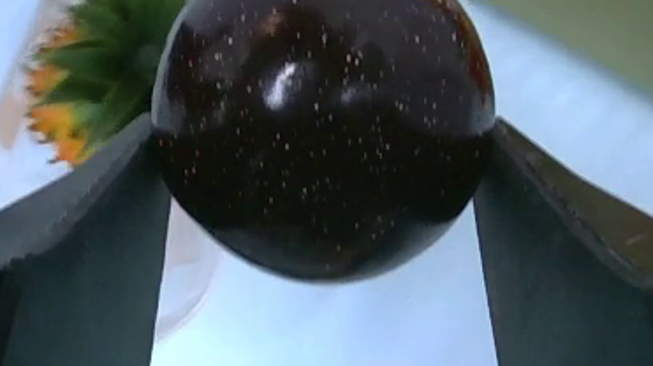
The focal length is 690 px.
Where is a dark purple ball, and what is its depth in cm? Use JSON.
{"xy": [321, 106], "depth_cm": 11.4}
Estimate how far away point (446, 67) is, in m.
0.123
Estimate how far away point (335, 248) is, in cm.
12.3
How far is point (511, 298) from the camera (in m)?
0.115
